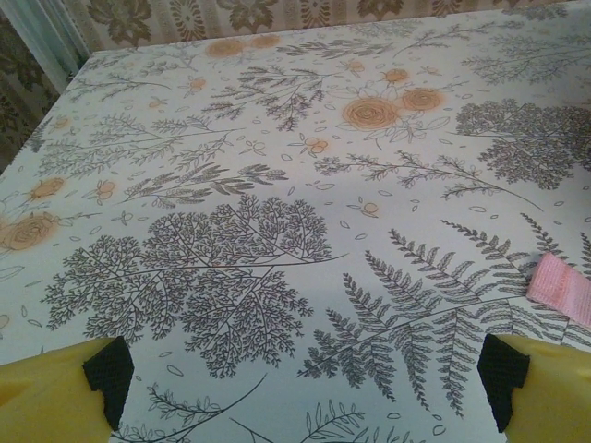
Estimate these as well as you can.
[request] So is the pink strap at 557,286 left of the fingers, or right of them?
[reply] Right
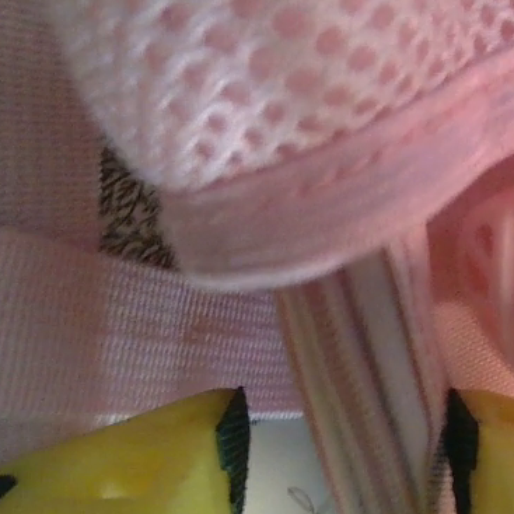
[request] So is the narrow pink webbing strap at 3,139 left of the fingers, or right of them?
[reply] Left
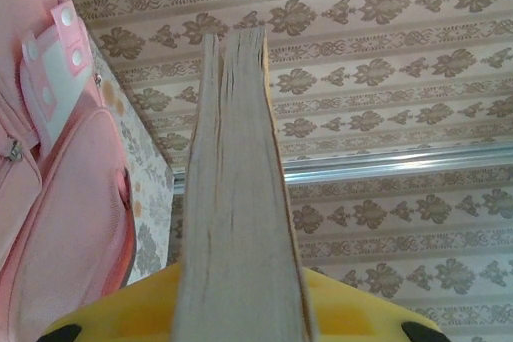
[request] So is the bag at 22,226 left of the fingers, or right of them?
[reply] Left
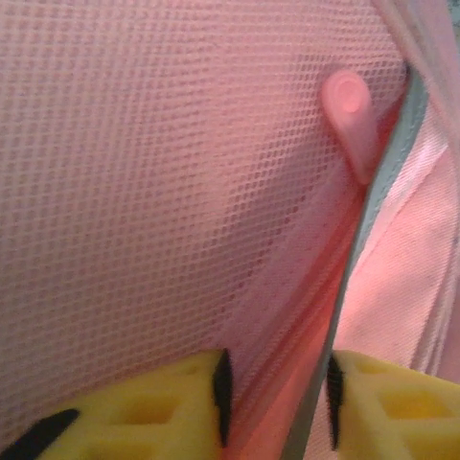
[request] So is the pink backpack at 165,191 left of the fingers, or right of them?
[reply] Left
